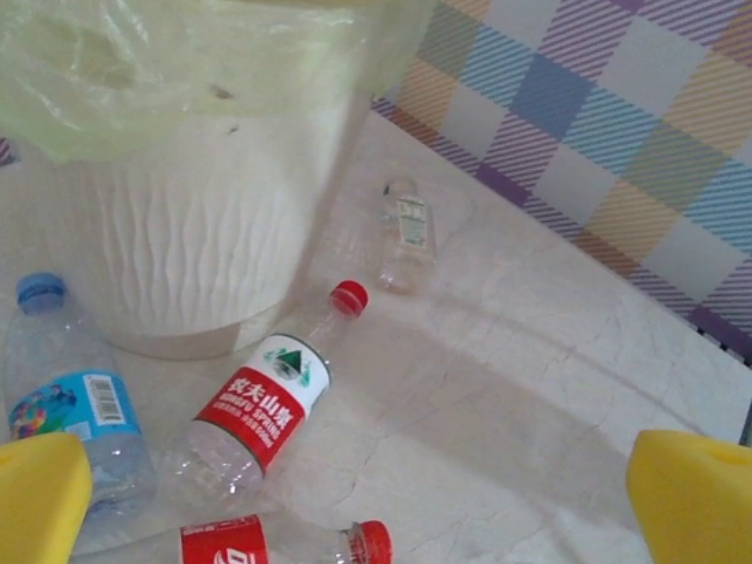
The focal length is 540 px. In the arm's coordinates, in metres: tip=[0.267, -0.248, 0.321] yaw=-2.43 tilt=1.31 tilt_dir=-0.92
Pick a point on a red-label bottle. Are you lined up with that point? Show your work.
Red-label bottle: at (258, 406)
Where the gripper would land, going straight down: below the picture
Gap right in the picture ~ -0.007 m
Gap up in the picture ~ 0.157 m
Picture right, in the arm's axes = (cos(yaw), sin(yaw)) = (cos(-2.43), sin(-2.43)) = (-0.757, -0.653)
Picture up, in the arm's axes = (-sin(yaw), cos(yaw)) = (0.653, -0.757)
Move = gap right * picture right + gap up * picture up = -0.007 * (-0.757, -0.653) + 0.157 * (0.653, -0.757) = (0.108, -0.114) m
Target = tip + move = (0.267, -0.248) + (0.108, -0.114) = (0.375, -0.362) m
Distance to move = sqrt(0.108**2 + (-0.114)**2) = 0.157 m
Lined up (within 0.02 m)? 0.157 >= 0.02, so no
